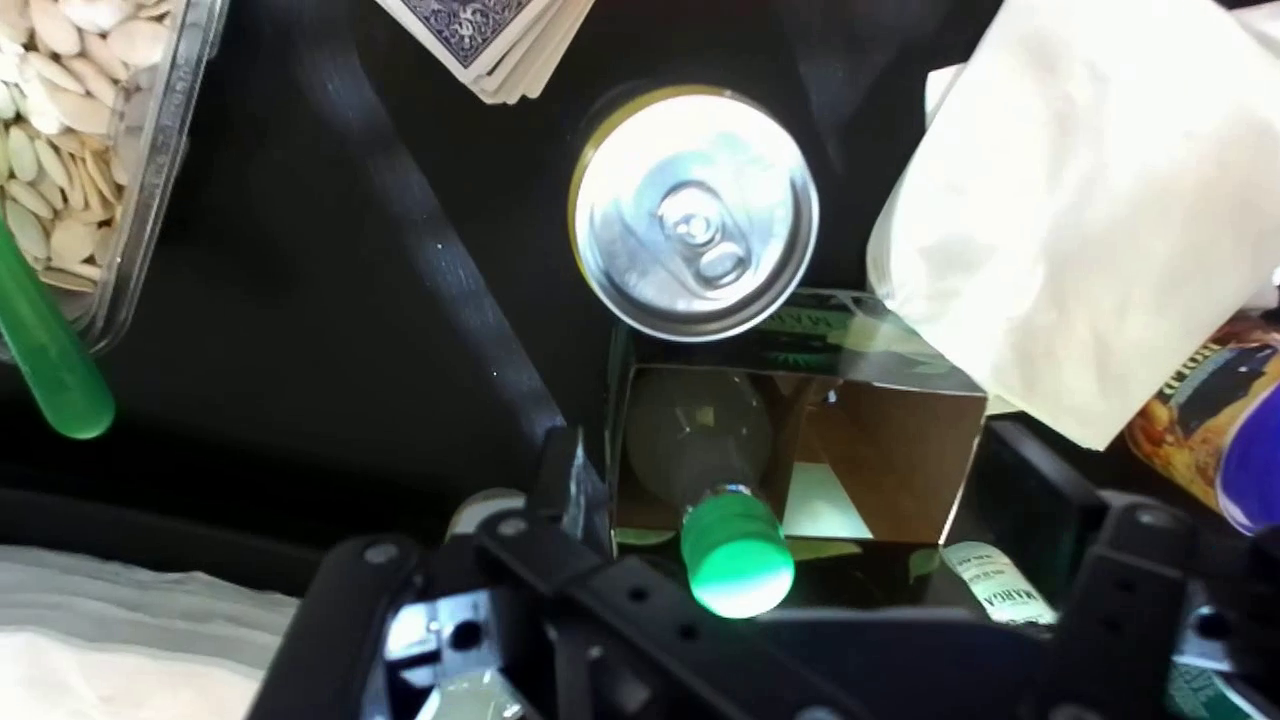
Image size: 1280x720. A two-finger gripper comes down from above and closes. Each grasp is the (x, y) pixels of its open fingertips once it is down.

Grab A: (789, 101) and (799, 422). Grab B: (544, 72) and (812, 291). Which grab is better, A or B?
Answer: B

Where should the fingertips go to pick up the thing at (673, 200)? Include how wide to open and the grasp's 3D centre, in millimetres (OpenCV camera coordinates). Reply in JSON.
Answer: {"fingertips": [[555, 274], [819, 120]], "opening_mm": 78, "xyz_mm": [10, -42, 189]}

